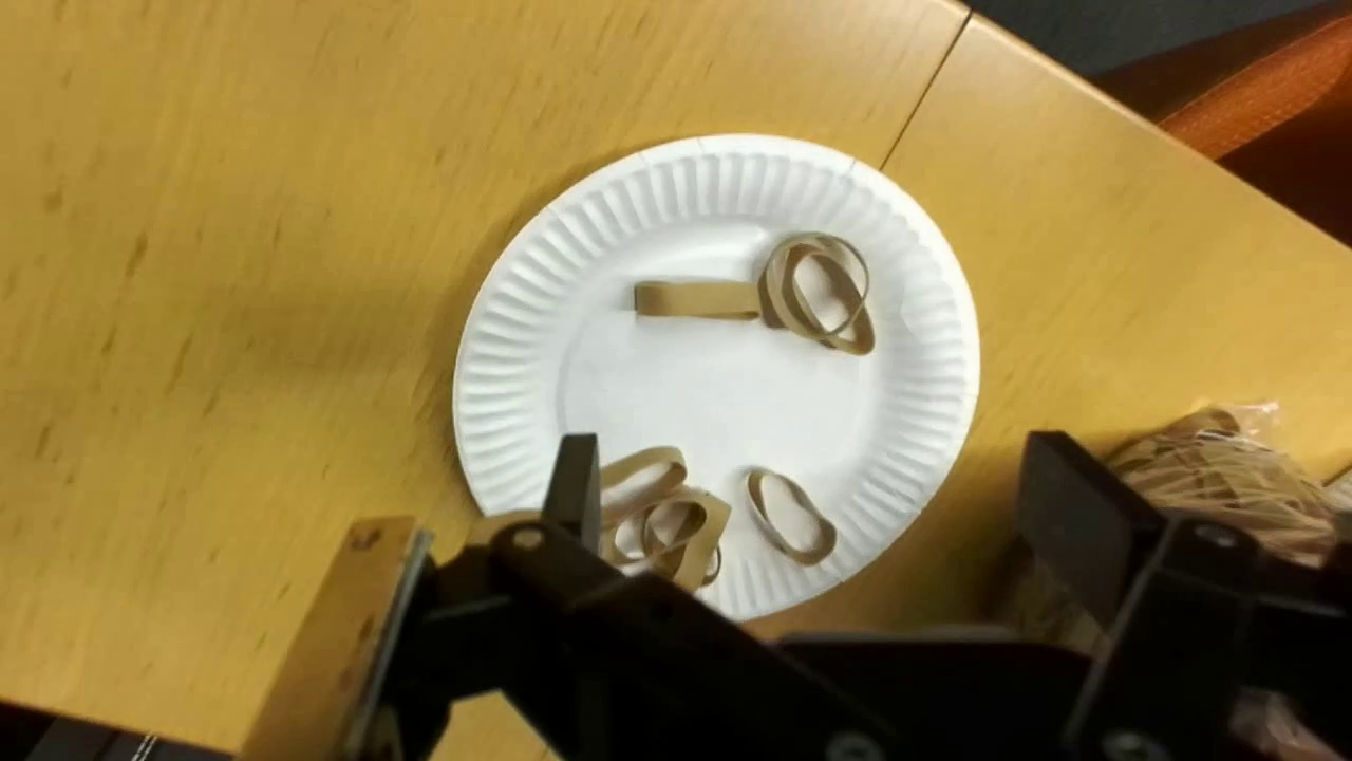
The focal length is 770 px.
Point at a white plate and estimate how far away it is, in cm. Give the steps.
Pixel: (734, 392)
Edges: (497, 263), (955, 457)
Apparent span = sqrt((955 - 497)**2 + (457 - 263)**2) = 497 px
Real span ~ 22.0 cm
Distance = focal length * real span / apparent span = 770 * 22.0 / 497 = 34.1 cm
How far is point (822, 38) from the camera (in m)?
0.286
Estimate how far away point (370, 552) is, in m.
0.111
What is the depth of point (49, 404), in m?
0.307
